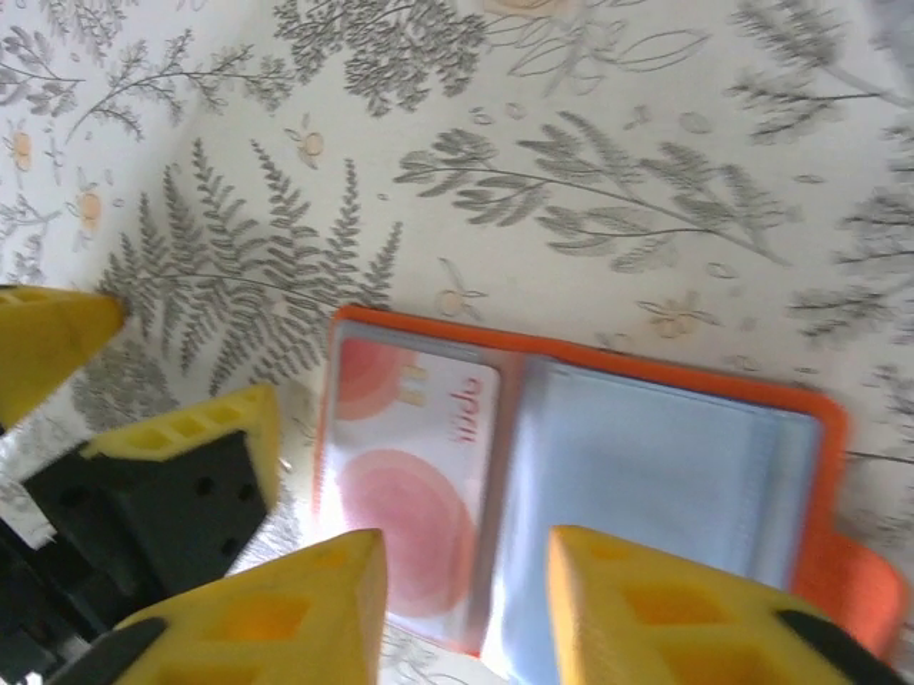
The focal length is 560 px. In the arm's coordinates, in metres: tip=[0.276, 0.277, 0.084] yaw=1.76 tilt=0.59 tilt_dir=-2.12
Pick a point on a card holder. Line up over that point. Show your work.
Card holder: pixel (604, 434)
Spot straight below the gripper: (569, 463)
Error right in the image ≈ 0.010 m
Error up in the image ≈ 0.008 m
Image right, in the arm's axes = (cos(yaw), sin(yaw)) = (cos(1.76), sin(1.76)) = (-0.188, 0.982)
Image up, in the arm's axes = (-sin(yaw), cos(yaw)) = (-0.982, -0.188)
Move = error right × image right + error up × image up = 0.010 × (-0.188, 0.982) + 0.008 × (-0.982, -0.188) = (-0.010, 0.008) m
Goal = tip + move = (0.276, 0.277) + (-0.010, 0.008) = (0.266, 0.285) m
Length of the move = √((-0.010)² + 0.008²) = 0.013 m
Lined up before moving (within 0.02 m)? 0.013 < 0.02, so yes
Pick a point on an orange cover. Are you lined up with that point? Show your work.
Orange cover: pixel (846, 578)
Spot straight below the gripper: (569, 463)
Error right in the image ≈ 0.064 m
Error up in the image ≈ -0.023 m
Image right, in the arm's axes = (cos(yaw), sin(yaw)) = (cos(1.76), sin(1.76)) = (-0.188, 0.982)
Image up, in the arm's axes = (-sin(yaw), cos(yaw)) = (-0.982, -0.188)
Move = error right × image right + error up × image up = 0.064 × (-0.188, 0.982) + (-0.023) × (-0.982, -0.188) = (0.011, 0.067) m
Goal = tip + move = (0.276, 0.277) + (0.011, 0.067) = (0.287, 0.344) m
Length of the move = √(0.011² + 0.067²) = 0.068 m
Lined up (within 0.02 m)? 0.068 ≥ 0.02, so no
